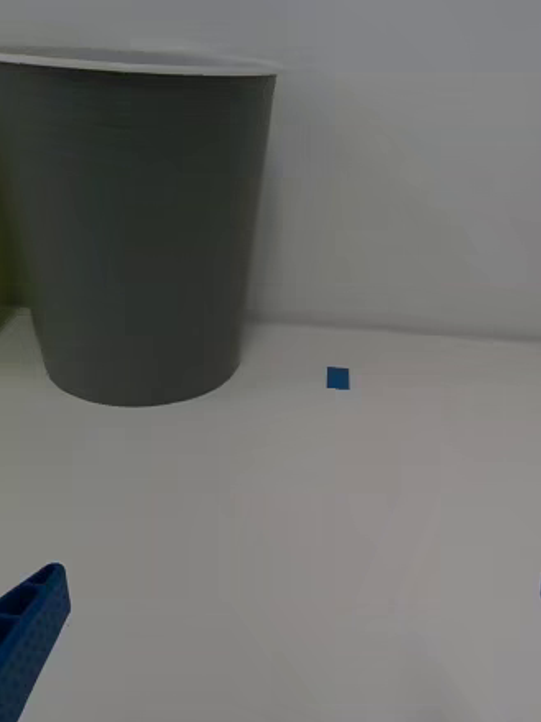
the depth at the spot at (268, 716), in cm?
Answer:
26cm
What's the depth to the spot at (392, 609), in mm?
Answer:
313mm
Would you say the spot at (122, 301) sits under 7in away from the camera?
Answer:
Nope
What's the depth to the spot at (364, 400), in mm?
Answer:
502mm
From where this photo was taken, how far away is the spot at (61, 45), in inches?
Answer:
21in
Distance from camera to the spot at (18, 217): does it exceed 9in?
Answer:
Yep
